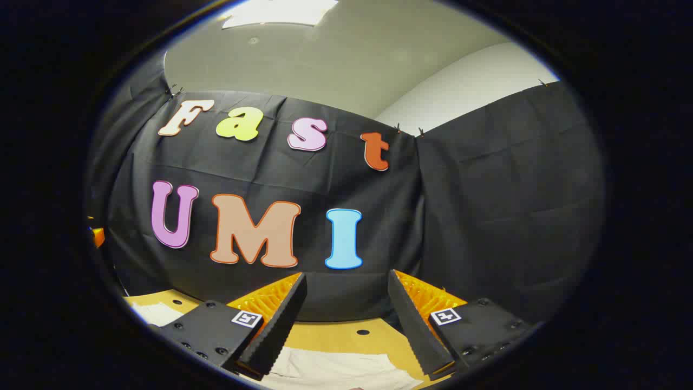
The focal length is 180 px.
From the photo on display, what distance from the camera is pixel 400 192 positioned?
0.874 meters

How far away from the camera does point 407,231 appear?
0.841 metres

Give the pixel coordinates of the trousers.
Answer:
(335,368)

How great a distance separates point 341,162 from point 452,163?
2.079 feet

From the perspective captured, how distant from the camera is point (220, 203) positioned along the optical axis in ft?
1.619

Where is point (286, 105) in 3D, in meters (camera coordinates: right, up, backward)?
(-0.312, 0.545, -0.733)

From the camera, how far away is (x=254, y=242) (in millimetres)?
524

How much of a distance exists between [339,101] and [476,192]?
1.794 meters

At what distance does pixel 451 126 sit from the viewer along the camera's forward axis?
866mm

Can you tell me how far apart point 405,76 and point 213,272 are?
2.242m

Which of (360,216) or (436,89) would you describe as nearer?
(360,216)

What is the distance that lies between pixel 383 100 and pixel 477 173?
1542 mm

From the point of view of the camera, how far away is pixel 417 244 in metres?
0.846

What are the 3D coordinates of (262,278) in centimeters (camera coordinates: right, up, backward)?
(-30.6, -32.4, -51.4)

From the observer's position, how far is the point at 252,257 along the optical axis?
51.1cm

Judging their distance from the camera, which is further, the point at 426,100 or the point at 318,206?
the point at 426,100

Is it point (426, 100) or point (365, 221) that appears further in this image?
point (426, 100)

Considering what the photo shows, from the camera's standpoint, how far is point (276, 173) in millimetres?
614
